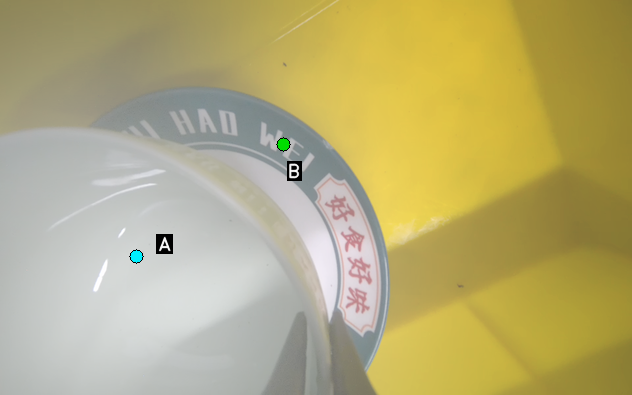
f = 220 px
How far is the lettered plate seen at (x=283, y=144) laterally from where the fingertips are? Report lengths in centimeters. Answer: 1.5 to the left
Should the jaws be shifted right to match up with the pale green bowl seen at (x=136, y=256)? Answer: No.
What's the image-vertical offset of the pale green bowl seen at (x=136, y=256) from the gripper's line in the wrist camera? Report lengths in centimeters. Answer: 0.5 up
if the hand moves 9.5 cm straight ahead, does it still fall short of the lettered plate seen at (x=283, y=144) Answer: No.
